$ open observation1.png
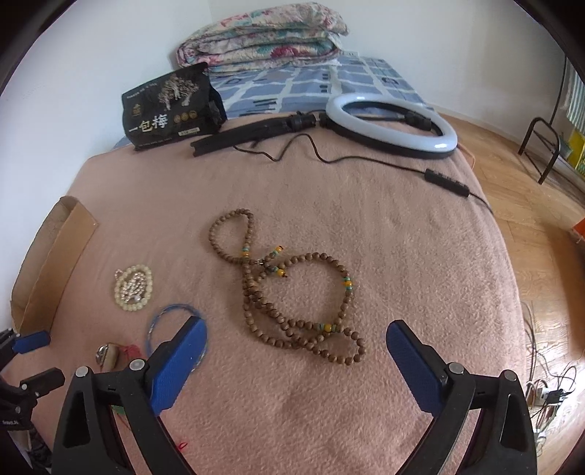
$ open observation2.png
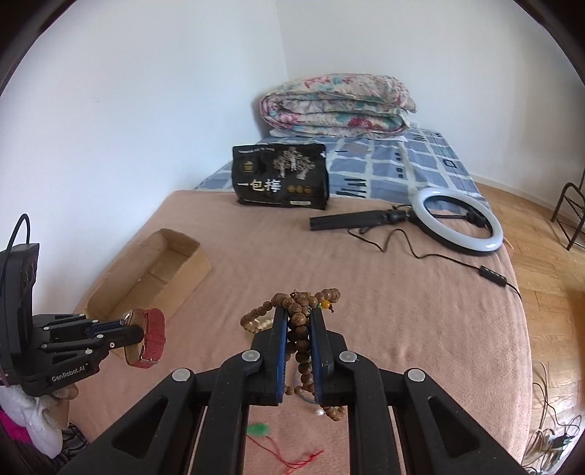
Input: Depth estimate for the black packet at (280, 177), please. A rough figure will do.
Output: roughly 50 cm
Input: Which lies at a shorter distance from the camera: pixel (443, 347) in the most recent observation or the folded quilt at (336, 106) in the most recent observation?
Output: pixel (443, 347) in the most recent observation
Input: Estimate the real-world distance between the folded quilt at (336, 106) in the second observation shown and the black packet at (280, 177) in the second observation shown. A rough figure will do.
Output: roughly 66 cm
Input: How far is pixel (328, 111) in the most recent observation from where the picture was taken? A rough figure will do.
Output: roughly 90 cm
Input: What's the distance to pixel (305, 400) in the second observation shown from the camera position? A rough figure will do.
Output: roughly 24 cm
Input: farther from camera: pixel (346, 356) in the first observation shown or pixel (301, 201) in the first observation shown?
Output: pixel (301, 201) in the first observation shown
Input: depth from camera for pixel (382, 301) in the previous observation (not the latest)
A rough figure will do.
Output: roughly 18 cm
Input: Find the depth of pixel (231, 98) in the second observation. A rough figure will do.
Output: roughly 81 cm
